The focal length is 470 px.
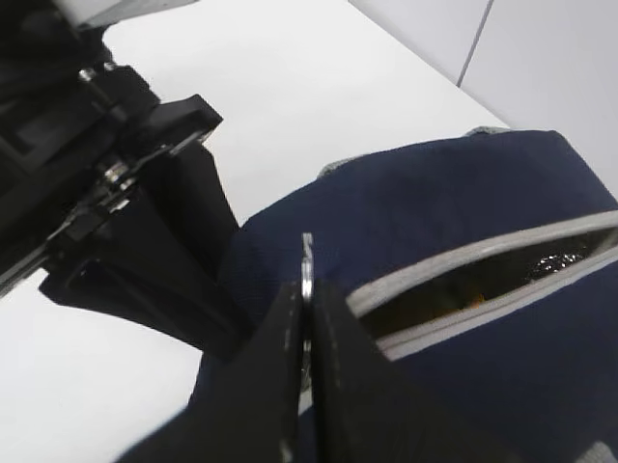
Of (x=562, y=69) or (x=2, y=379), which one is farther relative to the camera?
(x=562, y=69)

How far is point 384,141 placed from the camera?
0.55 m

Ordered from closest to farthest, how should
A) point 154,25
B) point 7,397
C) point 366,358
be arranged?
1. point 366,358
2. point 7,397
3. point 154,25

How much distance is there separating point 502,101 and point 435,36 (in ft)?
0.42

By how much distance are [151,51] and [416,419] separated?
26.11 inches

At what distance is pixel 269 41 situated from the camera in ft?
2.17

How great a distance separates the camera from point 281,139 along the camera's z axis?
54.7cm

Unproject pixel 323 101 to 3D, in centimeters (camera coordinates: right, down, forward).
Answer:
(1.6, -14.0, 59.2)

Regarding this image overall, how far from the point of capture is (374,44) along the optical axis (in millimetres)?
670

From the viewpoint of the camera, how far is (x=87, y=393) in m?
0.36

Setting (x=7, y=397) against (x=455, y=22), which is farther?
(x=455, y=22)

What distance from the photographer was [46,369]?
0.37 m

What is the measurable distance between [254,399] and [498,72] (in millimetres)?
574

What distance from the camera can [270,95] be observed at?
595 millimetres

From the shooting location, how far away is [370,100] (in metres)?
0.60

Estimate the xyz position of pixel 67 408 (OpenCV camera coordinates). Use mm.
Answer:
(-180, 144, 353)

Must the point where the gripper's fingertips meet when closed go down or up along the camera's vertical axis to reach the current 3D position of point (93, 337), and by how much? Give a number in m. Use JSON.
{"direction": "down", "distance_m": 0.075}

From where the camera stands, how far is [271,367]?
79mm

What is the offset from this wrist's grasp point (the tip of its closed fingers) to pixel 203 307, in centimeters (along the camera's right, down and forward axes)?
(-3.7, 0.8, 4.7)

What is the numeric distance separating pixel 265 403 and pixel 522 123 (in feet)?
1.87

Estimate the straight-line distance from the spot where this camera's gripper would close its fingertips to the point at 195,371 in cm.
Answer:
28.7

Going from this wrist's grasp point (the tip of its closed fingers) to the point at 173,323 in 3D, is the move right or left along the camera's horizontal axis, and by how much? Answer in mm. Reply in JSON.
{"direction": "left", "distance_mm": 48}

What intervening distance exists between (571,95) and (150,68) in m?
0.50

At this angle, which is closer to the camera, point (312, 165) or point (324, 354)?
point (324, 354)

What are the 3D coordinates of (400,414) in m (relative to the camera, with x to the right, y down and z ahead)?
(0.012, 0.028, 0.066)

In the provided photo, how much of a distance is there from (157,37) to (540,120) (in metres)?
0.50

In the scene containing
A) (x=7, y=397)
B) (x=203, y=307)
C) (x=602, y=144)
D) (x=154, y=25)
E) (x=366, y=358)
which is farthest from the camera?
(x=154, y=25)
